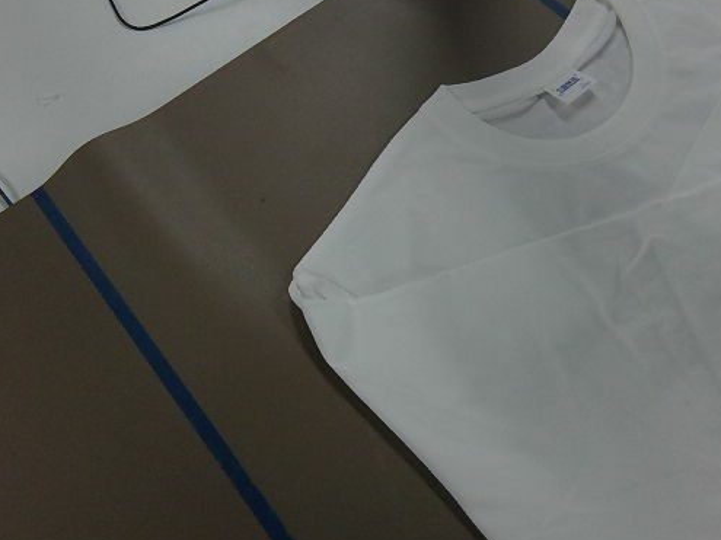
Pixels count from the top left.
Operator: I want to know how far the spot at (628,373) is from the camera. (Unit: centimetres) No need to be exact. Answer in JSON.
Robot: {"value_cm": 41}
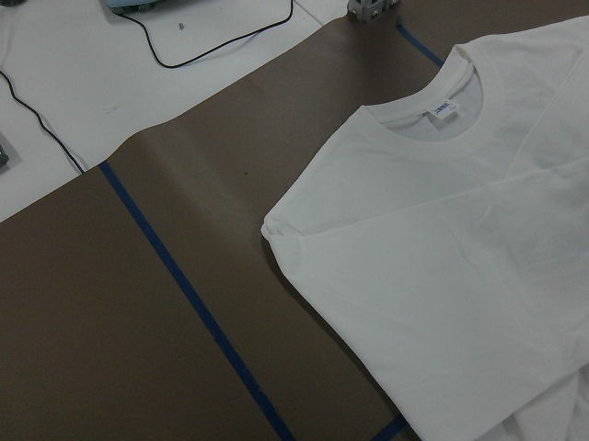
Operator: I want to know how far the spot at (494,173) is from the camera. (Unit: centimetres) No need to be exact. Answer in JSON.
Robot: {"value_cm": 46}
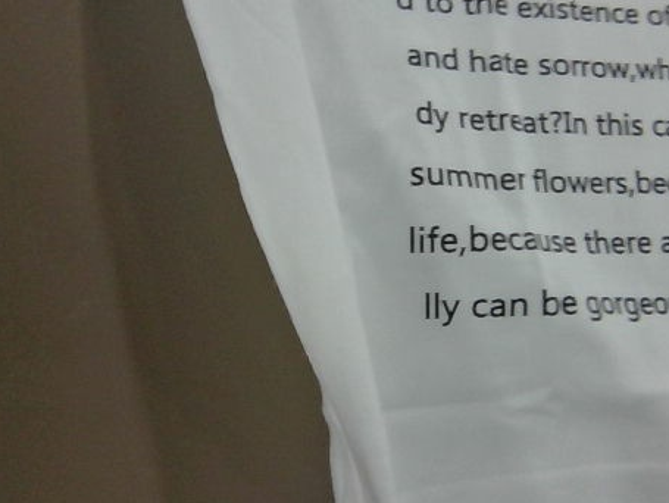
Operator: I want to know how far the spot at (516,134) is from the camera. (Unit: centimetres) No need to be exact. Answer in JSON.
Robot: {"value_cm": 24}
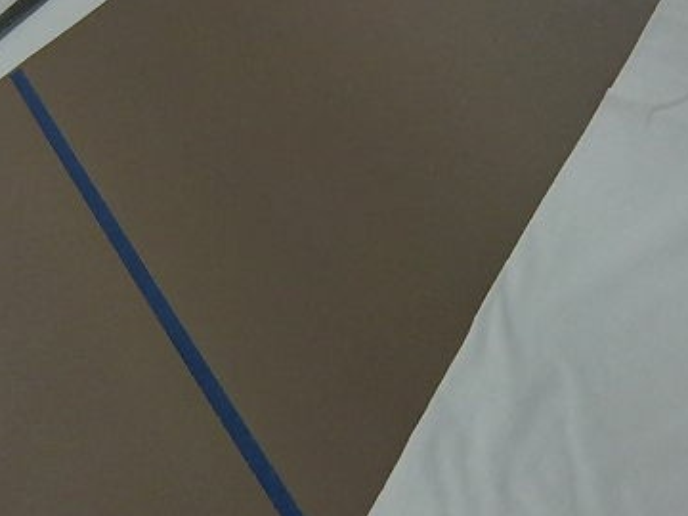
Operator: I want to know how far the spot at (331,387) is from the camera. (Unit: centimetres) No need to be exact. Answer in JSON.
Robot: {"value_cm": 47}
